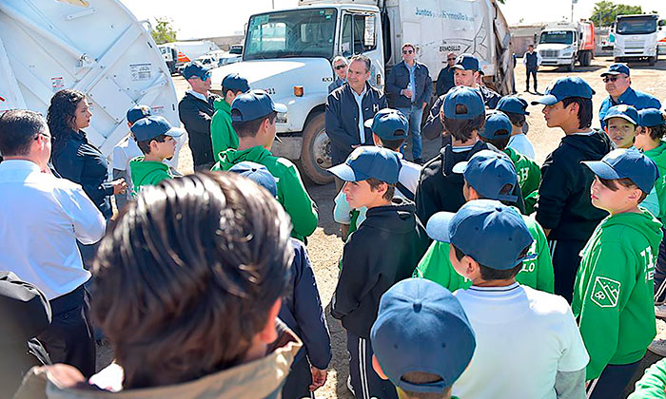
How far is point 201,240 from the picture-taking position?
0.83 m

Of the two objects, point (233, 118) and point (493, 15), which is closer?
point (233, 118)

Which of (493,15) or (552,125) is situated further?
(493,15)

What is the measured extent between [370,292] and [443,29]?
10.00 meters

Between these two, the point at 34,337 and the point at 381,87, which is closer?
the point at 34,337

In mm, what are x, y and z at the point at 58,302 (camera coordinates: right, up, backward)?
(-1531, -576, -2809)

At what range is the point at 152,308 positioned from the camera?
817mm

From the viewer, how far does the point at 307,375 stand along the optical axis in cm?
270

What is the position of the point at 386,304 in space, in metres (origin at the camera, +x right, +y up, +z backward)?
(0.16, -0.31, -1.46)

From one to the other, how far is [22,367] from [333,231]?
15.8 ft

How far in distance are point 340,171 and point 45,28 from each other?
5431mm

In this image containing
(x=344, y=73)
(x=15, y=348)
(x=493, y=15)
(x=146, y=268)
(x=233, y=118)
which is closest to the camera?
(x=146, y=268)

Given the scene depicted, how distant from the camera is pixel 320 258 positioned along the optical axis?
5.96 meters

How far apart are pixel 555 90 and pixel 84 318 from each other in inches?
133

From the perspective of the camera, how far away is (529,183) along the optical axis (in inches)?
157

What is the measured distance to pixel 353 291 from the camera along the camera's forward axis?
105 inches

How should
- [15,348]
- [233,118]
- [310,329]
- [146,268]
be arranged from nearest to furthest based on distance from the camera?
[146,268], [15,348], [310,329], [233,118]

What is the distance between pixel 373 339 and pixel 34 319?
4.73 feet

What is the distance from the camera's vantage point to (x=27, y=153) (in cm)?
280

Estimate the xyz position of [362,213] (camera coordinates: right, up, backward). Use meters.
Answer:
(0.20, -0.09, -3.38)

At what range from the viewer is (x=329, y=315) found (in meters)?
4.73

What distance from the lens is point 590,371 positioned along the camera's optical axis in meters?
2.40

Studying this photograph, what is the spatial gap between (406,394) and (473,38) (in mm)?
12464
